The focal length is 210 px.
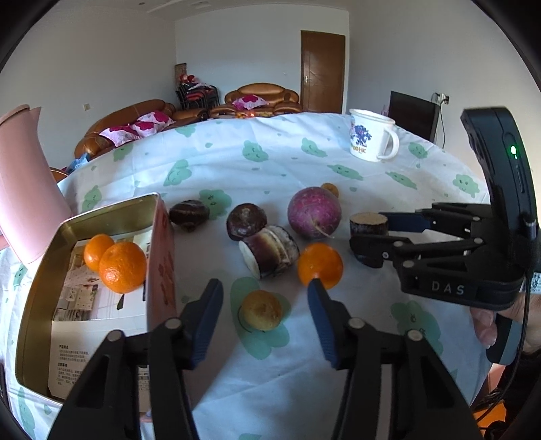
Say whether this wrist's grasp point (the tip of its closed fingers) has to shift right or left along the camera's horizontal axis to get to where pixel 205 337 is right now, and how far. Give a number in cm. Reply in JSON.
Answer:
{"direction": "left", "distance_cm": 2.4}

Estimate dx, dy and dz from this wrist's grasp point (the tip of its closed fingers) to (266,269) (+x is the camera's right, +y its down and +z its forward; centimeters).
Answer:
(0.2, -0.7, 2.2)

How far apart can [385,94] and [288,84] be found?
200.6 centimetres

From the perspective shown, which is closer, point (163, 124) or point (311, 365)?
point (311, 365)

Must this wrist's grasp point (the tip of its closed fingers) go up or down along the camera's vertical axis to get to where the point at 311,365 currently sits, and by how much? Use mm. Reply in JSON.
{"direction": "down", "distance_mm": 53}

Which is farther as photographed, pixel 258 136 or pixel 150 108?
pixel 150 108

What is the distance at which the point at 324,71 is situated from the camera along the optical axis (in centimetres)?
306.9

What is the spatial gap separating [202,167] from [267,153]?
12.6 centimetres

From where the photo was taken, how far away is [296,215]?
0.184 m

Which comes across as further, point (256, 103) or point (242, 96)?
point (242, 96)

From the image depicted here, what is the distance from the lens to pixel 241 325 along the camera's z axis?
13.7cm

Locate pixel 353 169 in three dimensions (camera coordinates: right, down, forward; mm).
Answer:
(154, -108, 326)

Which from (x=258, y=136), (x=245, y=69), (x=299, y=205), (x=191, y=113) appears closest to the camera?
(x=299, y=205)

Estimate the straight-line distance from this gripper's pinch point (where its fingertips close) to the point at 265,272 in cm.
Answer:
2.3

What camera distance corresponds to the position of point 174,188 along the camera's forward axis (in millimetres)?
288

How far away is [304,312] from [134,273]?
0.137 metres

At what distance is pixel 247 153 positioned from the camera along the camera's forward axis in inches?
14.43

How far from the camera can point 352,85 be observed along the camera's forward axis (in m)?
2.998

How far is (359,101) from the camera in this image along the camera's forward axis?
2879mm

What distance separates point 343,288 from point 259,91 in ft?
12.900

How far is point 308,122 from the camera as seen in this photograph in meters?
0.409

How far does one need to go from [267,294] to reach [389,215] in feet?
0.441

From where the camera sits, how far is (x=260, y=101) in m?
2.947

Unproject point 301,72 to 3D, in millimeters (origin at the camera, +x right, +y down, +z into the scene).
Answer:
(732, -3134, 3136)

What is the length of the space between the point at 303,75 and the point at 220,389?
4.488 meters

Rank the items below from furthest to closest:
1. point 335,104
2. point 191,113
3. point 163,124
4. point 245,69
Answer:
point 335,104, point 245,69, point 191,113, point 163,124

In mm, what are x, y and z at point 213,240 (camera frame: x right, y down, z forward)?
(-51, 9, 204)
